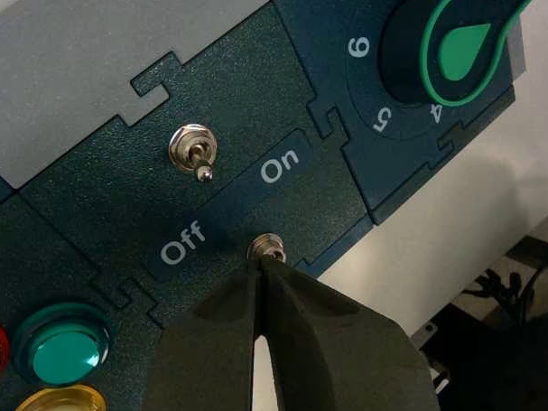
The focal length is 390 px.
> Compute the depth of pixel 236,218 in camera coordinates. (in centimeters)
14.8 centimeters
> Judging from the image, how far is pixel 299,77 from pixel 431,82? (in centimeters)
4.9 centimeters
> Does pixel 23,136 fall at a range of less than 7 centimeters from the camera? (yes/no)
No
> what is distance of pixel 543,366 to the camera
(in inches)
15.1 inches
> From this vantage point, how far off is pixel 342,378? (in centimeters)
7.1 centimeters
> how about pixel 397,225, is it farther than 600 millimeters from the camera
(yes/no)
No
